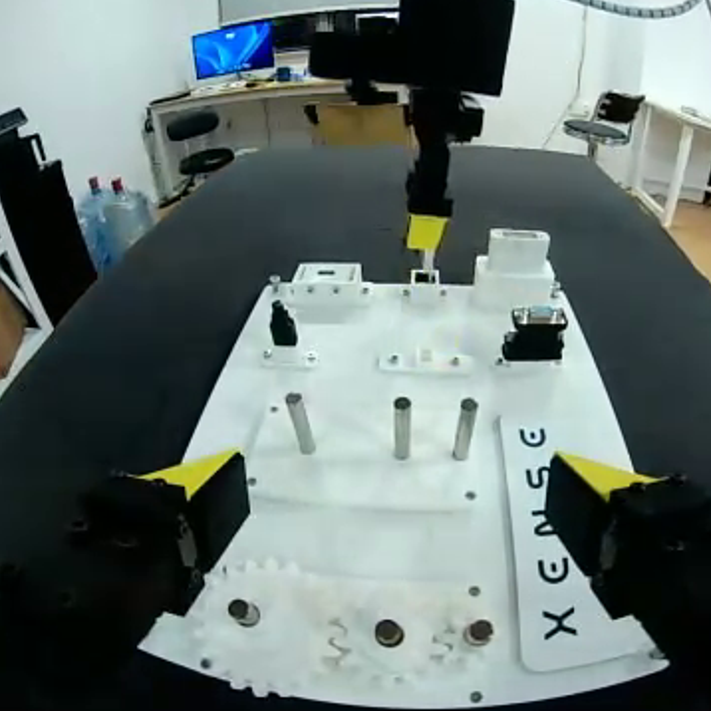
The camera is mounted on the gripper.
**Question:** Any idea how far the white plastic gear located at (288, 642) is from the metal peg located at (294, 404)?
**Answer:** Estimated: 10.8 cm.

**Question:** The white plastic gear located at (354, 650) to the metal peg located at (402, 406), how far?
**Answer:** Approximately 11.3 cm.

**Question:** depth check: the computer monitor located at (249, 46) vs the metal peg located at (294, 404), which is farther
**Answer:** My answer is the computer monitor.

